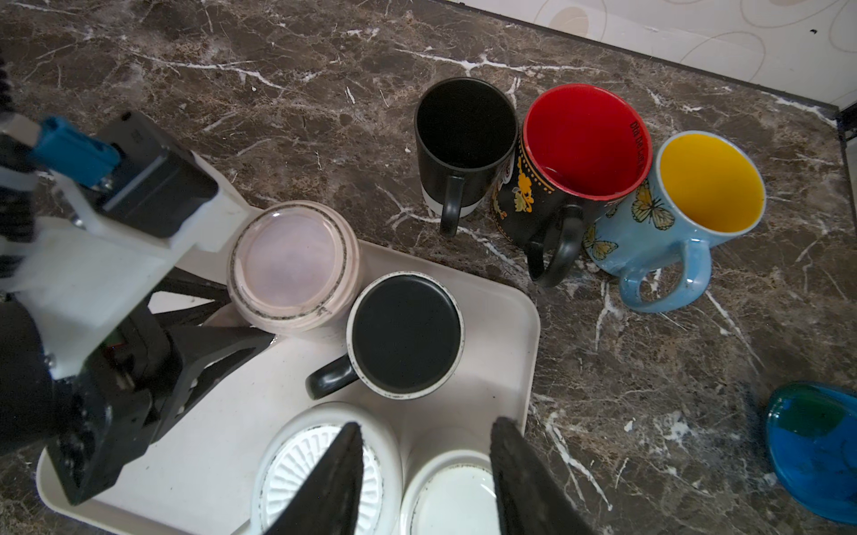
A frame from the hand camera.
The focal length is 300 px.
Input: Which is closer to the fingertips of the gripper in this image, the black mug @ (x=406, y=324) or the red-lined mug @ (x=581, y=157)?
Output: The black mug
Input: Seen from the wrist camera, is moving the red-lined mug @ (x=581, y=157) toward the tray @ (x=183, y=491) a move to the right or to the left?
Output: Left
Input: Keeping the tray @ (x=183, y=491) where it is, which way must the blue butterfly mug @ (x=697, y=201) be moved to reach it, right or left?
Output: Left
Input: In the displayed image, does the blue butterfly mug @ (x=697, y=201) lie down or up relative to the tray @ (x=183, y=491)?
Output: Up
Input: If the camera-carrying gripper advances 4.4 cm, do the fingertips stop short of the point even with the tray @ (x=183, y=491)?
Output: Yep
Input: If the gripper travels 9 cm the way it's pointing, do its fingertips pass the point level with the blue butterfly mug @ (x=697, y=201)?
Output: Nope
